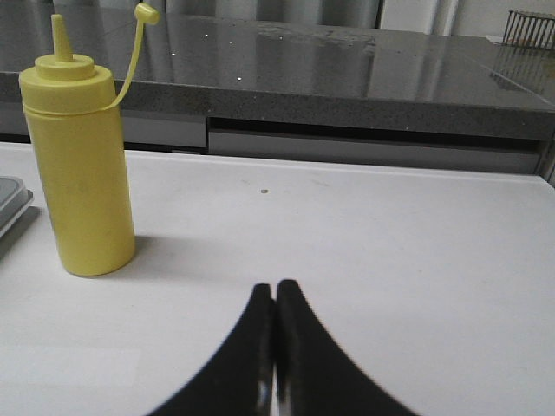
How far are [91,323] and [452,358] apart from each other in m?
0.267

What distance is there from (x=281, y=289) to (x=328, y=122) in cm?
46.3

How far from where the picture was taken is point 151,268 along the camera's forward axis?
379 mm

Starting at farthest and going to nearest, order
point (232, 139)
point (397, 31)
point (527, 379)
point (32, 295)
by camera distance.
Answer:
point (397, 31) > point (232, 139) > point (32, 295) > point (527, 379)

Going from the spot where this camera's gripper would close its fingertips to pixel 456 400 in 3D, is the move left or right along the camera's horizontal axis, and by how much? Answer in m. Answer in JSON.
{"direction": "right", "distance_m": 0.117}

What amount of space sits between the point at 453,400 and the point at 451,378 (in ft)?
0.059

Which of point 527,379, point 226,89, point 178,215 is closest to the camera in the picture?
point 527,379

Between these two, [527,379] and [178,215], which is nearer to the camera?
[527,379]

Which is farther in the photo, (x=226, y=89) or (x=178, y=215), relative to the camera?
(x=226, y=89)

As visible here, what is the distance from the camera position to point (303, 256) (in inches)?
16.09

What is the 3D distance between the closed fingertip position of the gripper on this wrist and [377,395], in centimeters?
5.2

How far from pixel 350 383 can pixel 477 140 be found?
593 mm

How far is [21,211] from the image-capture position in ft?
1.319

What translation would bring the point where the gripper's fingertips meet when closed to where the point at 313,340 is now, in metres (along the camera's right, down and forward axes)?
(0.005, -0.004, -0.033)

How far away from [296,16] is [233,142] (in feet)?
2.076

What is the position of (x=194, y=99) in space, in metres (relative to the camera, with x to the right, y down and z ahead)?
(-0.102, -0.126, 0.544)

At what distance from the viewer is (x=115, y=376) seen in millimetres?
284

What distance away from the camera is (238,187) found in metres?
0.517

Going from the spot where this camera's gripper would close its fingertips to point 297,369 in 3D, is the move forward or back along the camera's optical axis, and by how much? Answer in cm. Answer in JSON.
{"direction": "back", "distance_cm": 4.3}

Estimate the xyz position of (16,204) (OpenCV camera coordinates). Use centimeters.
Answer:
(-23.8, 0.6, 39.6)

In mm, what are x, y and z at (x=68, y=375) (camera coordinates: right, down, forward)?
(-135, 116, 282)

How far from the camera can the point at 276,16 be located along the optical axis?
108.5cm

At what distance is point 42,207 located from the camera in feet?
1.473

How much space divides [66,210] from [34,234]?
0.362 ft

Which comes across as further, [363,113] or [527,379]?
[363,113]

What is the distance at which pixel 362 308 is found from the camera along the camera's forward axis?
1.158ft

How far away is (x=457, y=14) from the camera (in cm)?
103.6
